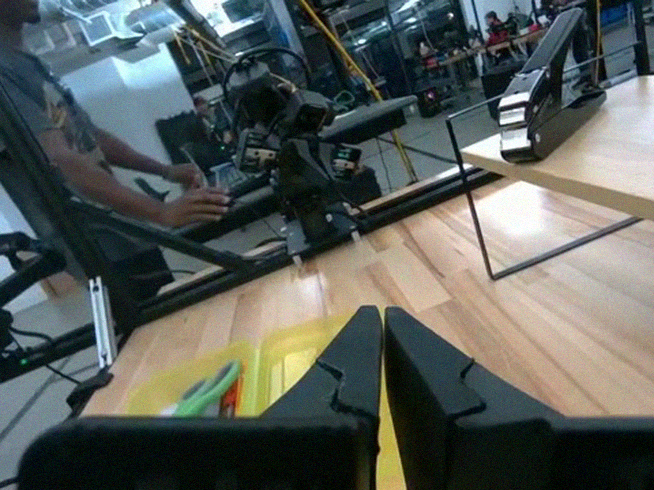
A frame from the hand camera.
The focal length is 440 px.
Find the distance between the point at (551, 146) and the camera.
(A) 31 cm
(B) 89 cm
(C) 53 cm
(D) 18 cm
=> (A)
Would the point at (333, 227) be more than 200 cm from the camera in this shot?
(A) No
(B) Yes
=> (A)
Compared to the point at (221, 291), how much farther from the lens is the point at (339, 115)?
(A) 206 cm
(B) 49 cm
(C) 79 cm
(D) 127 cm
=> (C)
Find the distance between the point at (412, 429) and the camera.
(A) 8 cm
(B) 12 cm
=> (A)
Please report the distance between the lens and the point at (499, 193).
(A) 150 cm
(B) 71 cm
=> (B)
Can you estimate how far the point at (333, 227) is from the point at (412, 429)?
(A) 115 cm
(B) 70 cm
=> (B)
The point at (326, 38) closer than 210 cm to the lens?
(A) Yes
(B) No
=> (A)
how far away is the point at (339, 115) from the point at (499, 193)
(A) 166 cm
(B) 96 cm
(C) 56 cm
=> (B)
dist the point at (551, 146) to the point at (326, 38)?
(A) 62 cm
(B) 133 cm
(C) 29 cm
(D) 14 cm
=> (B)
